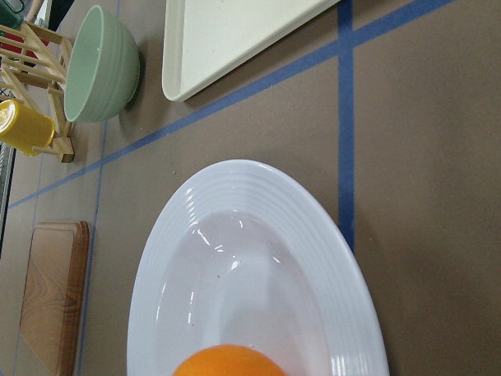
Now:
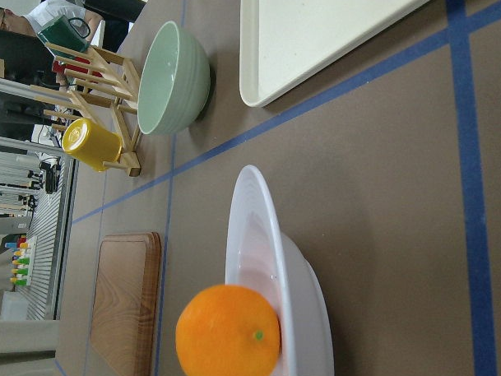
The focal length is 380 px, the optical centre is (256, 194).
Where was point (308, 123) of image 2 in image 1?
[221, 122]
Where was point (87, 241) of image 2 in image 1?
[22, 227]
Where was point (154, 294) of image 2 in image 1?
[80, 284]
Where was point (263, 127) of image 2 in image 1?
[183, 121]
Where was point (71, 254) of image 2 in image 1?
[6, 240]
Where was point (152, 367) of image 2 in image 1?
[77, 358]
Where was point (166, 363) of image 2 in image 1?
[89, 354]
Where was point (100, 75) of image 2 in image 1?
[34, 54]
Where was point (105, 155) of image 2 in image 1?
[35, 139]
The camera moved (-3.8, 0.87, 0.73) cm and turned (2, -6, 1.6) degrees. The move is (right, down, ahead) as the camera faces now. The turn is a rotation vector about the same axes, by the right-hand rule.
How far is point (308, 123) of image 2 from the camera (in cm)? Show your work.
In image 1: (221, 122)
Lens distortion: small
Corrected for the turn = (221, 122) rotated by (-2, 6, -1.6) degrees = (259, 136)
Parallax in x = 259 - 308 = -49 px
Pixels from centre = 259 - 256 = 3 px
Depth = (focal length · move right - pixels from centre · move ahead) / parallax = (380 · (-3.8) - 3 · 0.73) / (-49) = (-1444 - 2.19) / (-49) = -1446.19 / (-49) = 29.5 cm
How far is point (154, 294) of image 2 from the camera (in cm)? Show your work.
In image 1: (80, 284)
Lens distortion: small
Corrected for the turn = (80, 284) rotated by (-2, 6, -1.6) degrees = (128, 298)
Parallax in x = 128 - 154 = -26 px
Pixels from centre = 128 - 256 = -128 px
Depth = (focal length · move right - pixels from centre · move ahead) / parallax = (380 · (-3.8) - (-128) · 0.73) / (-26) = (-1444 - (-93.44)) / (-26) = -1350.56 / (-26) = 51.9 cm
